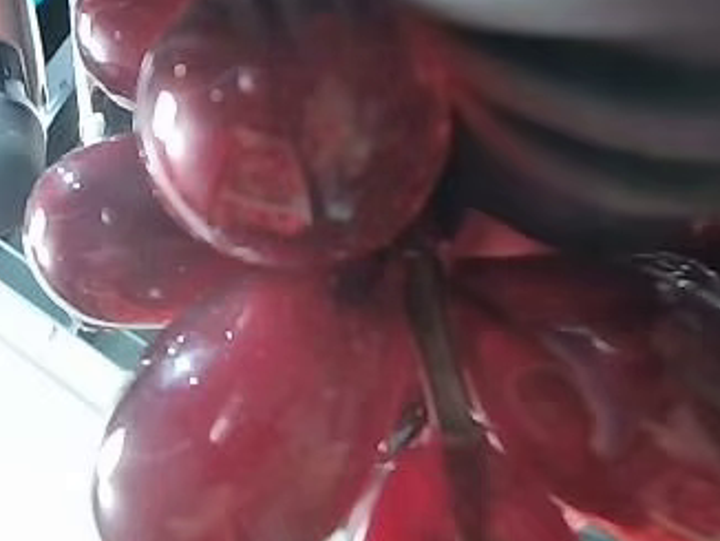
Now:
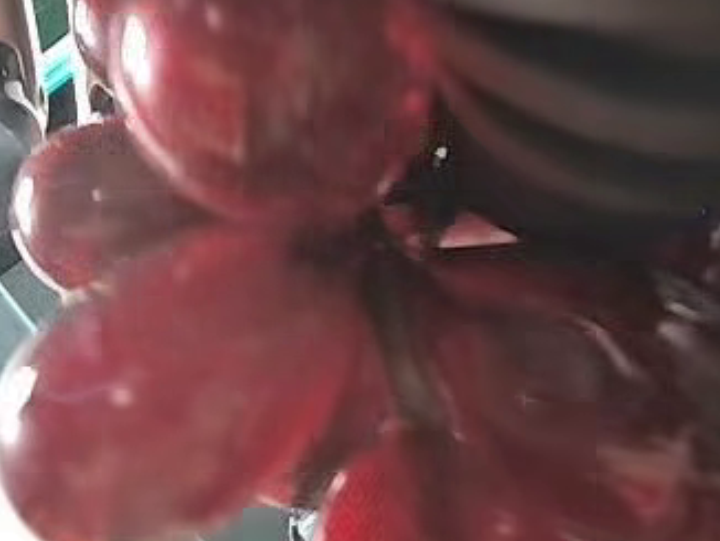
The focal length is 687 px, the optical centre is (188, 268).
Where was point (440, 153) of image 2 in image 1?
moved
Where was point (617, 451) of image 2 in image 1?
moved
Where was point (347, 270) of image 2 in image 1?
moved
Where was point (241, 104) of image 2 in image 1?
moved
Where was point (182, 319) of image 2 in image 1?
moved
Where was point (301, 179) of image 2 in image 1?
moved
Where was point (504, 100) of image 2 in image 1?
on the gripper
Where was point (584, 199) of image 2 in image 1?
on the gripper
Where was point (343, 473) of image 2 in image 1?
moved
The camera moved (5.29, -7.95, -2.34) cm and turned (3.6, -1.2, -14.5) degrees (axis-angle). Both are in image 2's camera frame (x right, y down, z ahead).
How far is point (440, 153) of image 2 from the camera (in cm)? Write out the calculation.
Match in image 1: it moved, so can't triangulate
Depth by eye: about 7.4 cm
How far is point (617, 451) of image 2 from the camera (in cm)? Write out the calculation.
Match in image 1: it moved, so can't triangulate
Depth by eye: about 7.0 cm
